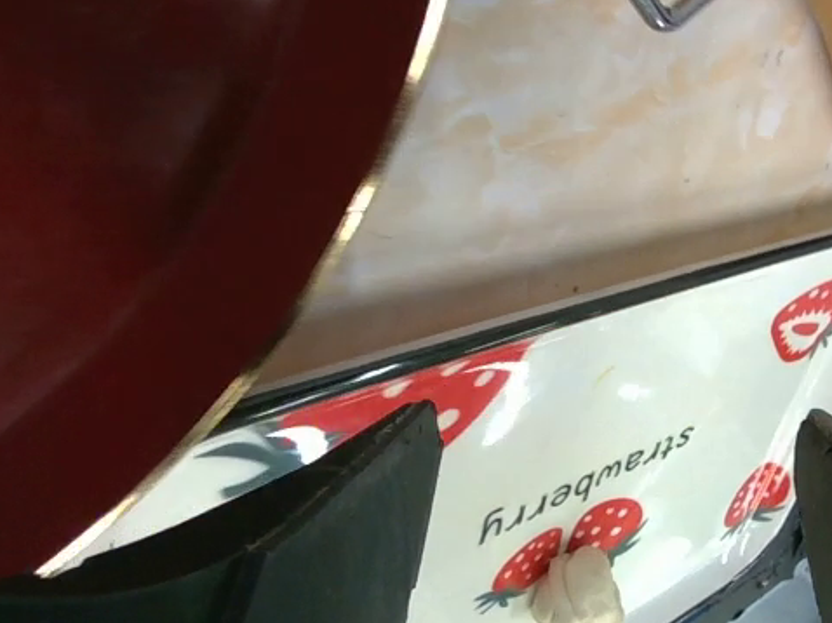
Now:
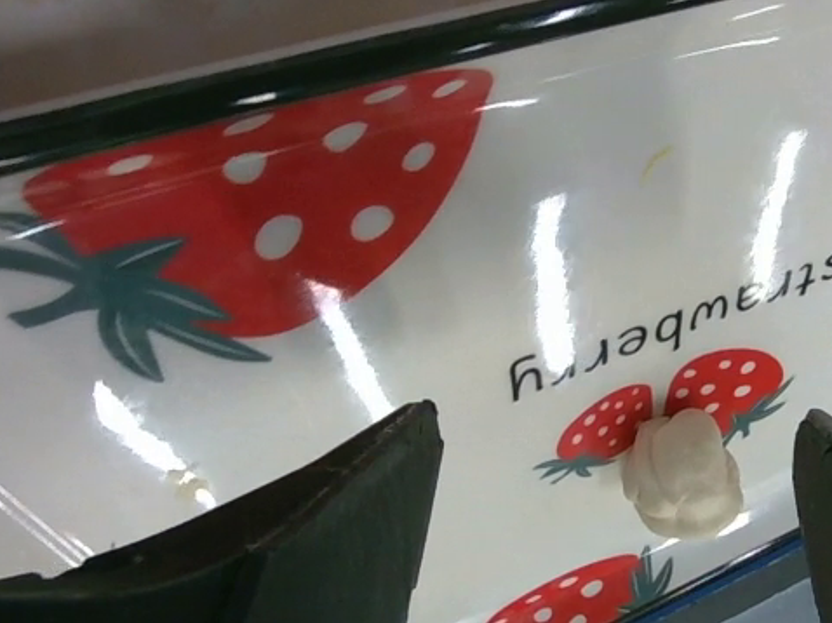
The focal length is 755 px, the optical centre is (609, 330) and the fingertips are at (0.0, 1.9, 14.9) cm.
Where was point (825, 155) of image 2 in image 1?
[690, 368]
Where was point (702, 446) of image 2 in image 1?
[600, 572]
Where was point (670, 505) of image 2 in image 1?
[578, 622]
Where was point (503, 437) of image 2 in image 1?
[465, 573]
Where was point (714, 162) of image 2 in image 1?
[632, 376]
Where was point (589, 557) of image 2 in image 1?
out of view
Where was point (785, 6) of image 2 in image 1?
[685, 290]
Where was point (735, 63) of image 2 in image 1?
[653, 321]
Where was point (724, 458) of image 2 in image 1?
[612, 582]
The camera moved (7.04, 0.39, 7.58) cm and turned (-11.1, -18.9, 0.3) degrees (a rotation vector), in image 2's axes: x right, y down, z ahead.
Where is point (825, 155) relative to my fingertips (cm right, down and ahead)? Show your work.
In image 1: (690, 368)
Lens distortion: small
Without the rotation = (690, 368) rotated by (11.1, 18.9, -0.3) degrees = (964, 215)
Shift in x = 964 - 825 = 139 px
Pixels from centre = 964 - 609 = 355 px
Depth = (focal length * move right - pixels from centre * move ahead) / shift = (755 * 7.04 - 355 * 7.58) / 139 = (5315.2 - 2690.9) / 139 = 2624.3 / 139 = 18.9 cm
Right of the camera = (x - centre x) * depth / focal length = (825 - 609) * 18.9 / 755 = 5.4 cm
Down from the camera = (y - centre y) * depth / focal length = (155 - 330) * 18.9 / 755 = -4.4 cm
From the fingertips = (right, down, depth) - fingertips = (5.4, -4.4, 18.9) - (0.0, 1.9, 14.9) = (5.4, -6.3, 4.0) cm
If I closed now, would that point be between the fingertips? no
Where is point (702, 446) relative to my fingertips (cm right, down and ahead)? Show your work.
In image 1: (600, 572)
Lens distortion: small
Without the rotation = (600, 572) rotated by (11.1, 18.9, -0.3) degrees = (854, 425)
Shift in x = 854 - 702 = 152 px
Pixels from centre = 854 - 609 = 245 px
Depth = (focal length * move right - pixels from centre * move ahead) / shift = (755 * 7.04 - 245 * 7.58) / 152 = (5315.2 - 1857.1) / 152 = 3458.1 / 152 = 22.8 cm
Right of the camera = (x - centre x) * depth / focal length = (702 - 609) * 22.8 / 755 = 2.8 cm
Down from the camera = (y - centre y) * depth / focal length = (446 - 330) * 22.8 / 755 = 3.5 cm
From the fingertips = (right, down, depth) - fingertips = (2.8, 3.5, 22.8) - (0.0, 1.9, 14.9) = (2.8, 1.6, 7.9) cm
If I closed now, would that point be between the fingertips? no
